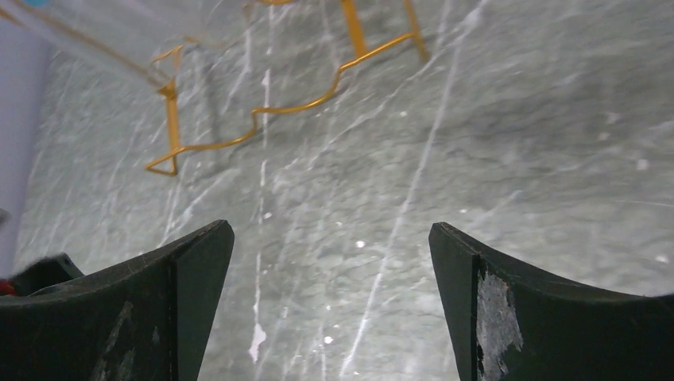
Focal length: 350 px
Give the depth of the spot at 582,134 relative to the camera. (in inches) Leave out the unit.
10.5

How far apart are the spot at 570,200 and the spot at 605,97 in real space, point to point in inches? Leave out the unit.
3.4

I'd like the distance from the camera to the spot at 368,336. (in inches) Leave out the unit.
12.1

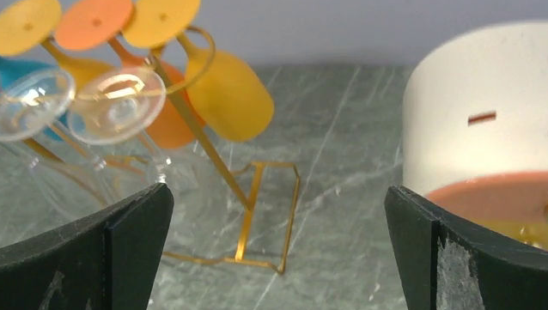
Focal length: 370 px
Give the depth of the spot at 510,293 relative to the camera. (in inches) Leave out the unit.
2.5

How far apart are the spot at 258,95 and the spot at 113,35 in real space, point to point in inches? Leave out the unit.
7.9

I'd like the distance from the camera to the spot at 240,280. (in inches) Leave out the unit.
20.8

